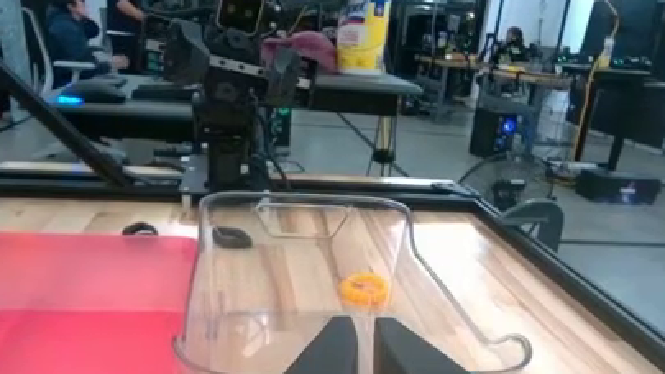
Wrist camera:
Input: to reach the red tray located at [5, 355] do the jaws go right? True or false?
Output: False.
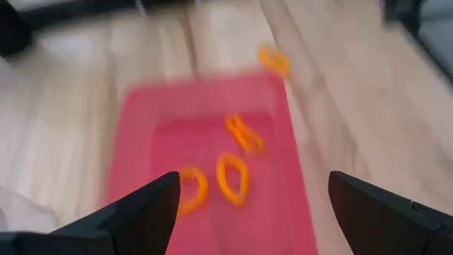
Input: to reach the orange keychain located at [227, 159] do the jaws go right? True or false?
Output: False.
